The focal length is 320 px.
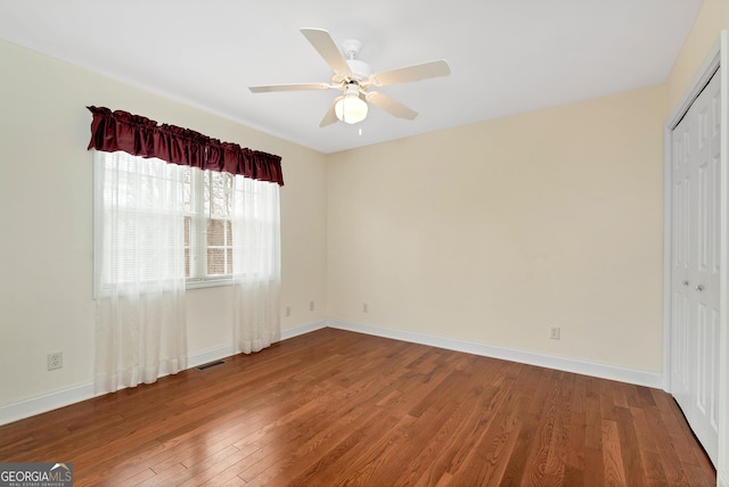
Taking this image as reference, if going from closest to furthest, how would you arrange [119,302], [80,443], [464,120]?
[80,443] < [119,302] < [464,120]

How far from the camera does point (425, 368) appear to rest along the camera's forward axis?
3.27 m

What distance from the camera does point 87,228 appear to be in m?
2.59

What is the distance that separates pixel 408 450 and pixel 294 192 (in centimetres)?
338

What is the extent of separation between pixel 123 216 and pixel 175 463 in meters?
1.98

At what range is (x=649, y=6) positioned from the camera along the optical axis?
1.89 meters

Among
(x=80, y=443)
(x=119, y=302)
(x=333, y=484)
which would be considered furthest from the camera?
(x=119, y=302)

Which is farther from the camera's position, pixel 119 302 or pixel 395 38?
pixel 119 302

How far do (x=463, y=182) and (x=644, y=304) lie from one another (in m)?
2.06

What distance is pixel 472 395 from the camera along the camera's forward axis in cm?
267

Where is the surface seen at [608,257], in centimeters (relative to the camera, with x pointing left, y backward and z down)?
(-229, -302, 13)

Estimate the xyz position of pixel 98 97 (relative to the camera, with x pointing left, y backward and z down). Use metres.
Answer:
(2.19, -2.66, -1.21)

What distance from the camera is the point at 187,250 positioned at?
3.28 metres

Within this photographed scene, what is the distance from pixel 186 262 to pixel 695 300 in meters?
4.17

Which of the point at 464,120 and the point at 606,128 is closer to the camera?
the point at 606,128

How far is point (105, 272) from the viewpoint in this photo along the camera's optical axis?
2639mm

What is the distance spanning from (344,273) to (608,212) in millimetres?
3228

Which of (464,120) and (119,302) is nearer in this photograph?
(119,302)

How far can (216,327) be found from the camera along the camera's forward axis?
352cm

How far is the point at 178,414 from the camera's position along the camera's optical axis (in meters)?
2.35

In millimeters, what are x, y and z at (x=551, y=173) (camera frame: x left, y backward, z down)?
(-1909, -3285, -714)

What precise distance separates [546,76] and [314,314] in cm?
391

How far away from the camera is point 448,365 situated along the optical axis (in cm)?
333
